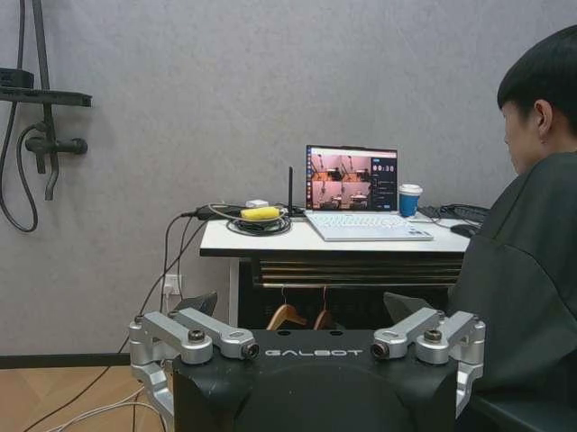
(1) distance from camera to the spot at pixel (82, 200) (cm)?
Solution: 111.3 cm.
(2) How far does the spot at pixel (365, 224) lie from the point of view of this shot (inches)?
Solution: 38.3 in.
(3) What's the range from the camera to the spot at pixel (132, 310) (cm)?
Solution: 121.8 cm.
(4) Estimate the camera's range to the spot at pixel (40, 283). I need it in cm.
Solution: 115.6 cm.
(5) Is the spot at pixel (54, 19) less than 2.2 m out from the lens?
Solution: Yep.
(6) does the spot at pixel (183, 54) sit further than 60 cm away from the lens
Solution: Yep.
